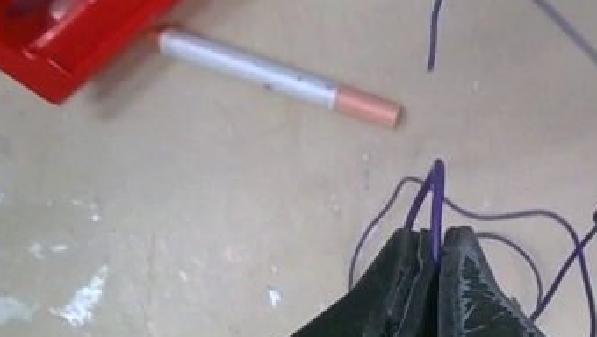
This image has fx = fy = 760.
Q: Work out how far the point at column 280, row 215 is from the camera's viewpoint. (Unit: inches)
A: The camera is 14.8 inches from the point at column 280, row 215.
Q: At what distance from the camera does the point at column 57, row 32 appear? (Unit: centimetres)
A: The point at column 57, row 32 sits about 34.5 centimetres away.
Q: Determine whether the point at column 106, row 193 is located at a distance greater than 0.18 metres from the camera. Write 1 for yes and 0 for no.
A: 1
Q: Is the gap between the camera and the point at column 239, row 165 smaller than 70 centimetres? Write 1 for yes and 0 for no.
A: 1
